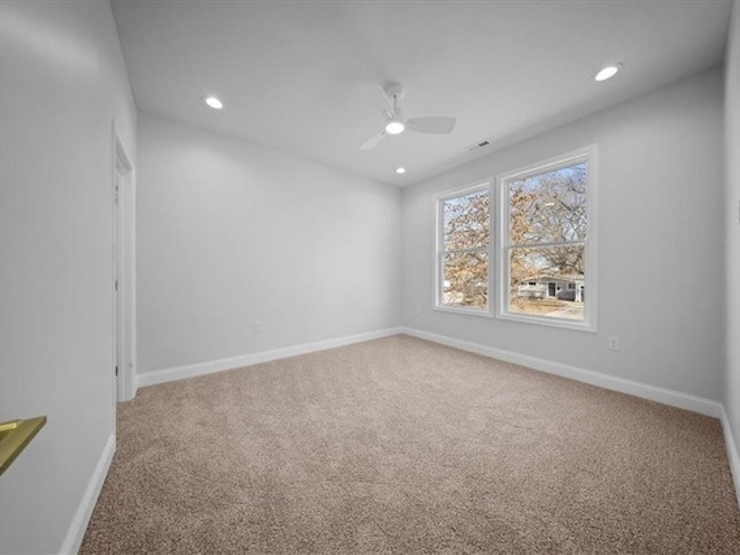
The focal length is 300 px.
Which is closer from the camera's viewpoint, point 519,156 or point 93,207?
point 93,207

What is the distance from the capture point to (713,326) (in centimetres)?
229

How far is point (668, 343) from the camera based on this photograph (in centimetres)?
248

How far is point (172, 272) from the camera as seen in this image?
3.05 meters

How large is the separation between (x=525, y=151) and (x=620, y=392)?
2.62 metres

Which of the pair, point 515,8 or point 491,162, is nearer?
point 515,8

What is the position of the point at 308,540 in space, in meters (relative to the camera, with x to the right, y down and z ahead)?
(-0.26, 1.10, 1.27)

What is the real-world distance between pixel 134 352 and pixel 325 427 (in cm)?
195

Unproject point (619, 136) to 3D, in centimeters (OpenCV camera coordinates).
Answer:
(226, -128, 273)

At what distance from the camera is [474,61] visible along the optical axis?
7.28 feet

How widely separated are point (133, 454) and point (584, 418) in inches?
120

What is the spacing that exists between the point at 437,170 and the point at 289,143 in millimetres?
2104

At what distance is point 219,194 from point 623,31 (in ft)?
11.9

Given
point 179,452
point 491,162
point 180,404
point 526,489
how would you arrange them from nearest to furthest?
point 526,489 → point 179,452 → point 180,404 → point 491,162

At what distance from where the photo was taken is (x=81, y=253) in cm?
135

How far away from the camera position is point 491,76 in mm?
2373

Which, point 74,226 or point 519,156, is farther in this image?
point 519,156

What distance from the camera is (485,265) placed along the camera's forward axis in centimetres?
405

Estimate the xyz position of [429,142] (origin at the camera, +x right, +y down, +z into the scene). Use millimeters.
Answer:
(693, -1578, 3531)

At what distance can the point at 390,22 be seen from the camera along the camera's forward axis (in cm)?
190

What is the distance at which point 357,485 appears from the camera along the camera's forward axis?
5.16 ft

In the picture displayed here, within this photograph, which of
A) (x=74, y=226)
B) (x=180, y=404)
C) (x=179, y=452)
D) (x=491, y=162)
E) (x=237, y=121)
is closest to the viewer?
(x=74, y=226)

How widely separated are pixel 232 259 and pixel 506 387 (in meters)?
3.14
